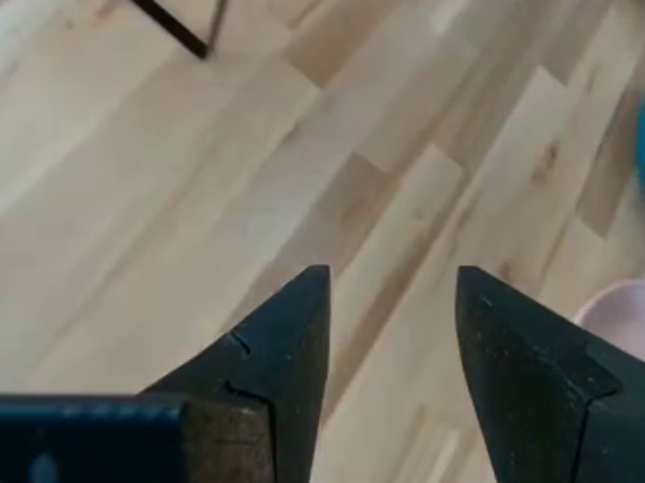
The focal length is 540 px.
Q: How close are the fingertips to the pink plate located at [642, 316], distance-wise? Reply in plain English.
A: Straight-line range from the fingertips to the pink plate: 42.3 cm.
